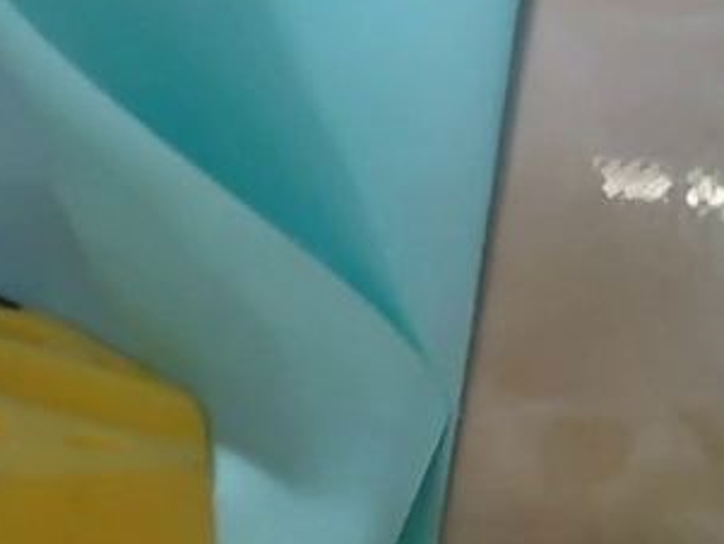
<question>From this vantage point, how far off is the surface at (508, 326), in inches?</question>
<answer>3.6 inches</answer>
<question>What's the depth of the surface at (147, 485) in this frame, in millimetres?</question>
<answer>89 millimetres</answer>
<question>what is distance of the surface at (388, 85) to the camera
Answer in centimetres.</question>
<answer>9.7 centimetres</answer>
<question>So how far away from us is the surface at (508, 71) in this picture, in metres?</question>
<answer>0.089 metres</answer>
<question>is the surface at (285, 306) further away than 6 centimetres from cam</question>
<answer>yep</answer>
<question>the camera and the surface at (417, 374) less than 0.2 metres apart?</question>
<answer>yep</answer>
